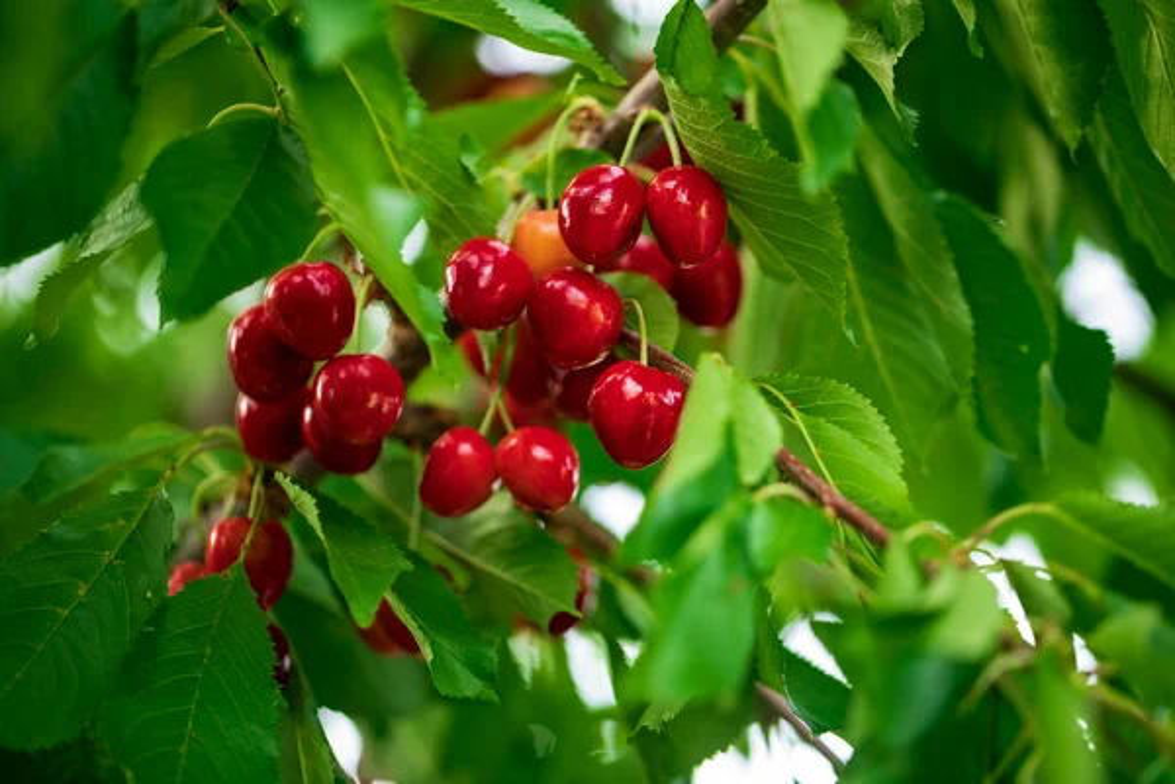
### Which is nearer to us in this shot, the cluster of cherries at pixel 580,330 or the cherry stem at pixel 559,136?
The cluster of cherries.

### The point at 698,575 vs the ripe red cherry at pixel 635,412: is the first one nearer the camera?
Yes.

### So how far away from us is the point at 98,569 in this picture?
410 mm.

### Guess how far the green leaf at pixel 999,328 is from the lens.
473 mm.

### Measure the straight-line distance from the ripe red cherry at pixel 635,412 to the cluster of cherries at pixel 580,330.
26 mm.

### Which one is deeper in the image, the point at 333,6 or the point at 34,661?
The point at 34,661.

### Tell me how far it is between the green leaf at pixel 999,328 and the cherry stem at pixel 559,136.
114 mm.

